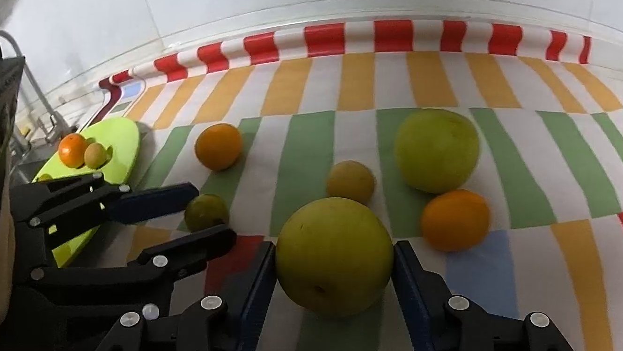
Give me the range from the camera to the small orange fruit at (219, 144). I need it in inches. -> ~8 in.
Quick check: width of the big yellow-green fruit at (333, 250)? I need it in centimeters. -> ~5 cm.
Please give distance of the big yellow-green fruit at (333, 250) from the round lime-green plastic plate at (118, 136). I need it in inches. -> ~11 in.
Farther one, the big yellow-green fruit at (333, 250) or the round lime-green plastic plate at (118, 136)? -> The round lime-green plastic plate.
